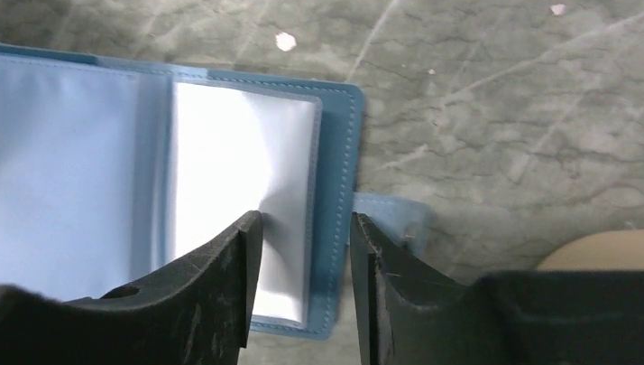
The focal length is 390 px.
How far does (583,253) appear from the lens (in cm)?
14.2

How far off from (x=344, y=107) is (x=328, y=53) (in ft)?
0.068

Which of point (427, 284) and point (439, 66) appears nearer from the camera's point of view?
point (427, 284)

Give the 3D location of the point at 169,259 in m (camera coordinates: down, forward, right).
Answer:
(0.032, 0.162, -0.063)

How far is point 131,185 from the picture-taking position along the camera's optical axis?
15.0cm

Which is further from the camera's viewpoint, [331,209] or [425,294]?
[331,209]

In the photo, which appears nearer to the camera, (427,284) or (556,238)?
(427,284)

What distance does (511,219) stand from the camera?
0.503 feet

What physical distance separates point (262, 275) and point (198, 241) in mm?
30

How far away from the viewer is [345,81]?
147 mm

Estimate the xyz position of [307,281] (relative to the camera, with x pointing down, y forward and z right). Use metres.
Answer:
(0.041, 0.165, -0.006)

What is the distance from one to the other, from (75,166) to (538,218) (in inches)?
6.98

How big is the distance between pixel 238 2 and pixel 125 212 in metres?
0.091

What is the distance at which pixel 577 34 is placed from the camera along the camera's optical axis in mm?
138

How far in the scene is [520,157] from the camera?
148 millimetres

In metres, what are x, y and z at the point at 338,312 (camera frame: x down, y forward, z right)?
(0.055, 0.167, 0.007)

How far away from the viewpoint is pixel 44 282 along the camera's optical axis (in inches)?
6.08

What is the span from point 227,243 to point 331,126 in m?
0.064

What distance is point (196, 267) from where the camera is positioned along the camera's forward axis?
0.091 meters

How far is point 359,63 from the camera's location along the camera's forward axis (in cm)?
14.5

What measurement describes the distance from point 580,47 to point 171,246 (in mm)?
173

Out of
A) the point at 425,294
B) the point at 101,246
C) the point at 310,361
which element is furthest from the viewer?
the point at 310,361

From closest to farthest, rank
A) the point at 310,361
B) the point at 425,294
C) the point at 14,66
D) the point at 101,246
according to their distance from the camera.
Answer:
the point at 425,294, the point at 14,66, the point at 101,246, the point at 310,361
